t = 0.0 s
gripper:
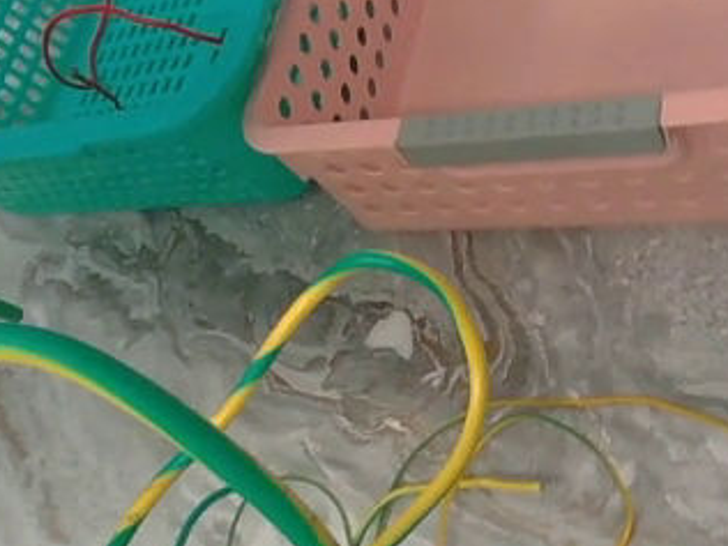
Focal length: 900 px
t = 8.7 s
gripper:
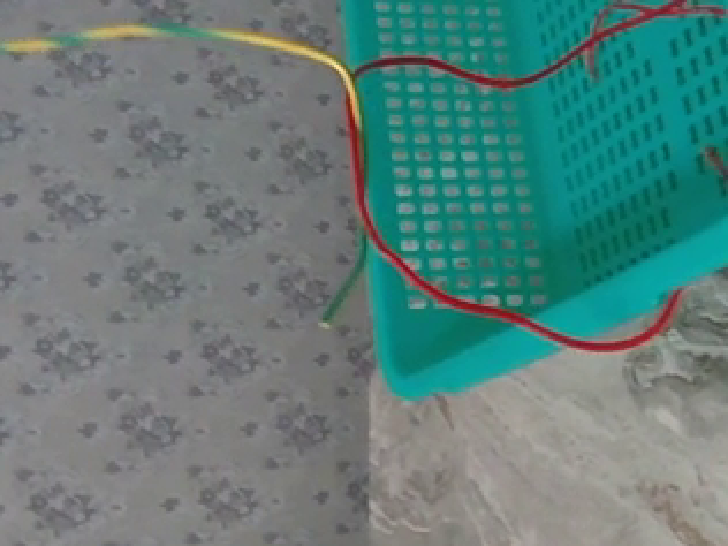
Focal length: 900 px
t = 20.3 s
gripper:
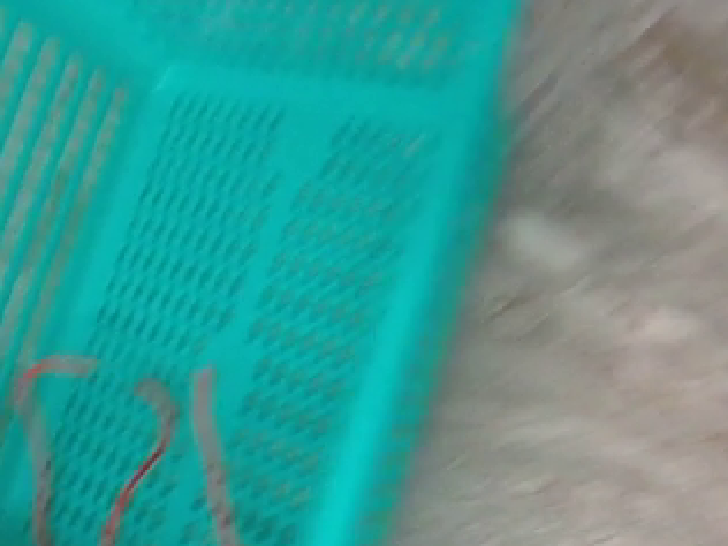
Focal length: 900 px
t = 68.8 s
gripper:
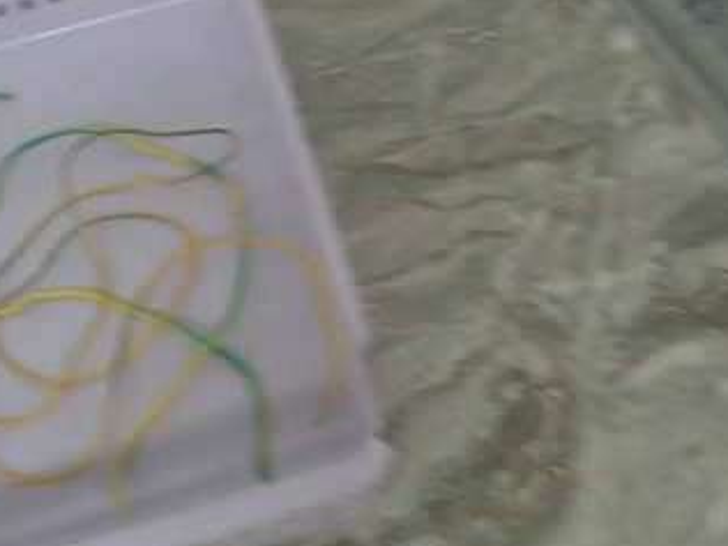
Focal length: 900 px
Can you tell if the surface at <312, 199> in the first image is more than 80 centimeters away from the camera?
nope
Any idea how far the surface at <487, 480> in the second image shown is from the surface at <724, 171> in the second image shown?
25.2 centimeters
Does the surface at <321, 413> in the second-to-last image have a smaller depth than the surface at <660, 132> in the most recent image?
yep
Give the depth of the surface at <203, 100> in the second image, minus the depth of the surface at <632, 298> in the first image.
44.9 centimeters
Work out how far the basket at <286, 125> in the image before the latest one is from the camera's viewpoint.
40.7 centimeters
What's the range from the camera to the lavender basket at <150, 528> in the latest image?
26.4 centimeters
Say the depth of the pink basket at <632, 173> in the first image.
28.6 centimeters
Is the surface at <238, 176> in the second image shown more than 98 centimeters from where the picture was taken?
nope
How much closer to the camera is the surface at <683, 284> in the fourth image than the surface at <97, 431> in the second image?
29.6 centimeters
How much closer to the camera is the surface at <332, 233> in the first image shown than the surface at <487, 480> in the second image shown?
16.8 centimeters
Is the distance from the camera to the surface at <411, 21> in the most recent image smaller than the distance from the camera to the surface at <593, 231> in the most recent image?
nope
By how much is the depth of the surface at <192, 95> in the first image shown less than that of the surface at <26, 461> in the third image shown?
12.1 centimeters
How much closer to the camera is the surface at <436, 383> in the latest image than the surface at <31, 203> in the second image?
31.5 centimeters
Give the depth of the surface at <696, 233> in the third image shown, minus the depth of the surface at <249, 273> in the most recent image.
-9.0 centimeters
